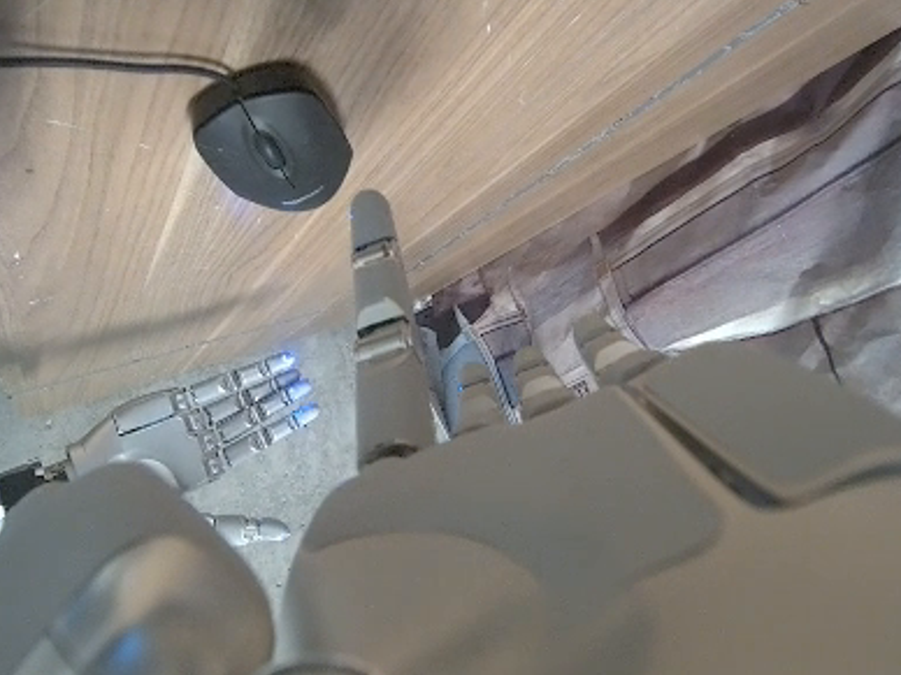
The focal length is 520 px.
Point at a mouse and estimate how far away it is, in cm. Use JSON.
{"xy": [270, 140], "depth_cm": 21.7}
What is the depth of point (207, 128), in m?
0.206
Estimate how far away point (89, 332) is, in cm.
47.0
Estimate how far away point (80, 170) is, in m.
0.230
